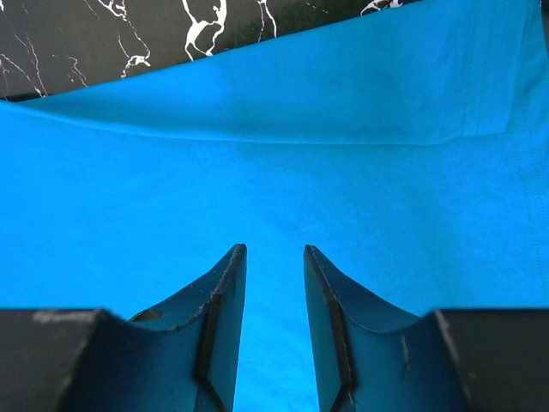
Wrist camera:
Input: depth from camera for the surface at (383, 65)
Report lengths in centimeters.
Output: Its depth is about 17.8 cm.
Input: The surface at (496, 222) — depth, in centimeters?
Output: 19.4 cm from the camera.
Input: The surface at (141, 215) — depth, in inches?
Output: 9.8 in.
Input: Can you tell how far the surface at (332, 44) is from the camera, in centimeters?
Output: It's roughly 18.0 cm from the lens.
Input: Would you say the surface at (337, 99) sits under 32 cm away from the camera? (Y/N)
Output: Y
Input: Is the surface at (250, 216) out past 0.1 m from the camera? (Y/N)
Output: Y
